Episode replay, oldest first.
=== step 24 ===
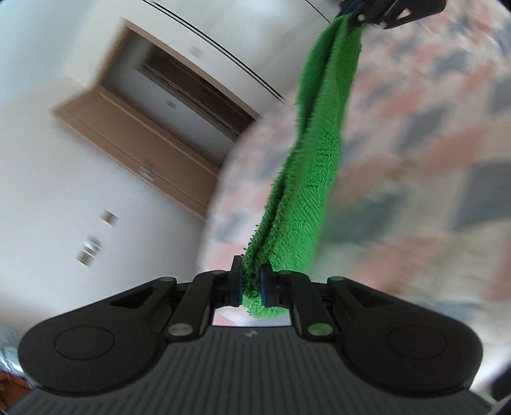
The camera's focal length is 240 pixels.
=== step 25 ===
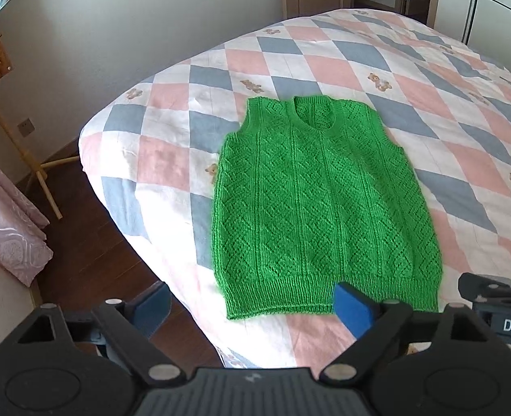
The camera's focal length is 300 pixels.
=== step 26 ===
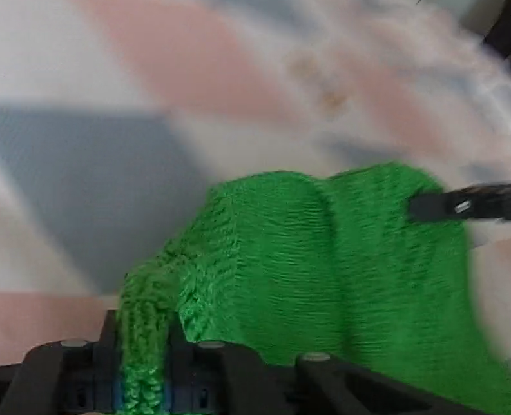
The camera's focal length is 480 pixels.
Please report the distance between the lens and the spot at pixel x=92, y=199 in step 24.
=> 1.44 m
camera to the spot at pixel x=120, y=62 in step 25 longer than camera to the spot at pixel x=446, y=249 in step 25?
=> yes
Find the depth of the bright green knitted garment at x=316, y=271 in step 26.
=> 0.24 m
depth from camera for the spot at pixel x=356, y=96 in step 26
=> 0.47 m
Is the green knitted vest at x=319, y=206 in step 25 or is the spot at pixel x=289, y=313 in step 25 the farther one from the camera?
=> the green knitted vest at x=319, y=206 in step 25
